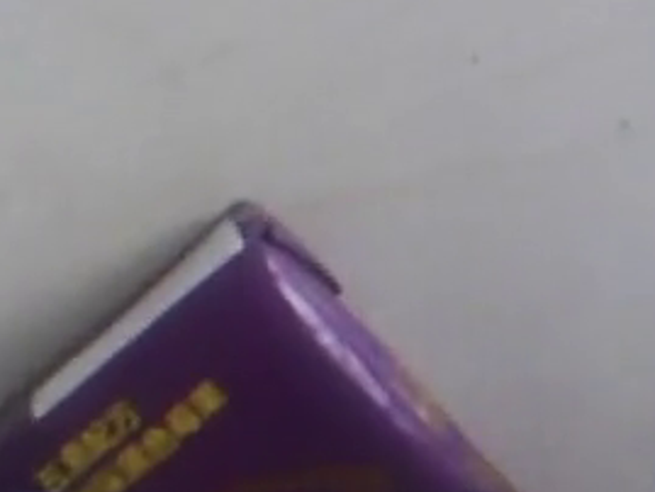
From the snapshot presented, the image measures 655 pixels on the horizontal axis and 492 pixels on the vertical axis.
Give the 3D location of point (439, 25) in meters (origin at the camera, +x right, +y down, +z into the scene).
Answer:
(0.013, -0.026, 0.142)

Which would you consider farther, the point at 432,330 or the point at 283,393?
the point at 432,330

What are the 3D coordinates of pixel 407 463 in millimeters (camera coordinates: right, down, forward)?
(6, 17, 98)

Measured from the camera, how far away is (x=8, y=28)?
135 mm

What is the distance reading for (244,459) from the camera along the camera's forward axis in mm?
96

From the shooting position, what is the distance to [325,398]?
9.5 cm

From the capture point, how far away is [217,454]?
0.10 metres

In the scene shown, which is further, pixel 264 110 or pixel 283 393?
pixel 264 110

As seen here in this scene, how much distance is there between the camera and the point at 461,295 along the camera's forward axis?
0.468 ft

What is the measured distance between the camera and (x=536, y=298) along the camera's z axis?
0.472ft

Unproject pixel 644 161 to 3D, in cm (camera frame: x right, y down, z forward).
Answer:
(3.6, -1.0, 14.5)

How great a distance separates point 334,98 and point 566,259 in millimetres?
33

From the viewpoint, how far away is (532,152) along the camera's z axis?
5.65 inches

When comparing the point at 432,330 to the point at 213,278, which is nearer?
the point at 213,278

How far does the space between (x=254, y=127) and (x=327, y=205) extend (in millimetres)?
12

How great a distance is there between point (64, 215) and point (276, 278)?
49 mm

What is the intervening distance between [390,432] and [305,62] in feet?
0.18

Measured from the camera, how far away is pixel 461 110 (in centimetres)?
14.2

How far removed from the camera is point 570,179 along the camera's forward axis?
0.473ft
